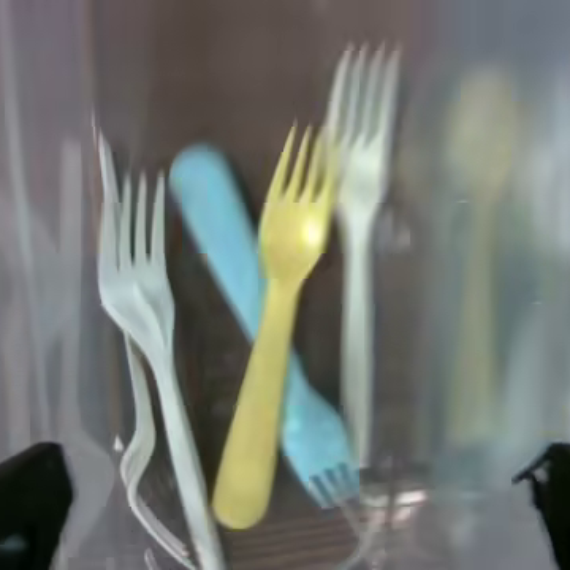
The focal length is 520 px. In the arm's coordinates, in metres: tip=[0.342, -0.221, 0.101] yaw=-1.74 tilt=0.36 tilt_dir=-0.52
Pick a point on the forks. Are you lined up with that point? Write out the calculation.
Forks: pixel (273, 349)
Going straight down, the gripper lands at: (271, 342)
Gap right in the image ~ 0.001 m
Gap up in the image ~ -0.003 m
Image right, in the arm's axes = (cos(yaw), sin(yaw)) = (cos(-1.74), sin(-1.74)) = (-0.168, -0.986)
Image up, in the arm's axes = (-sin(yaw), cos(yaw)) = (0.986, -0.168)
Move = gap right * image right + gap up * image up = 0.001 * (-0.168, -0.986) + (-0.003) * (0.986, -0.168) = (-0.003, 0.000) m
Goal = tip + move = (0.342, -0.221) + (-0.003, 0.000) = (0.339, -0.221) m
Length of the move = sqrt((-0.003)**2 + 0.000**2) = 0.003 m
Lined up (within 0.02 m)? 0.003 < 0.02, so yes
